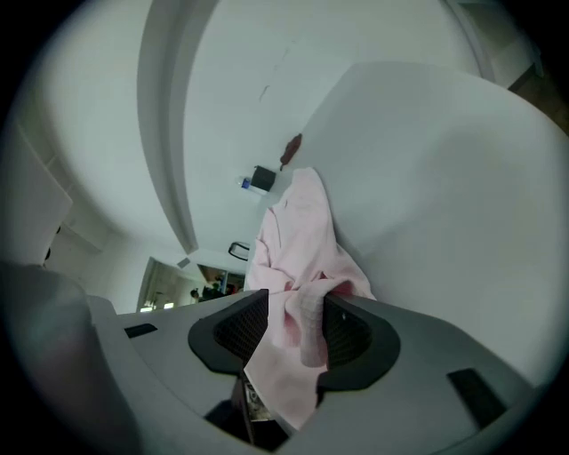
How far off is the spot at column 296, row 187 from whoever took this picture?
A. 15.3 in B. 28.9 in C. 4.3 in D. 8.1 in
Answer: A
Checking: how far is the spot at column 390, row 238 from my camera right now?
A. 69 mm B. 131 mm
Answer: B
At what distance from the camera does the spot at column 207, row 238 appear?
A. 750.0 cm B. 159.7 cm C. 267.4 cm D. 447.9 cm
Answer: B
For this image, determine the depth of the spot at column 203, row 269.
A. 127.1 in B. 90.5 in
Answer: A
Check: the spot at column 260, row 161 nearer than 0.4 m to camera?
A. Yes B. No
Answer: B
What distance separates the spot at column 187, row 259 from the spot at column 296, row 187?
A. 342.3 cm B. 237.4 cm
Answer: B
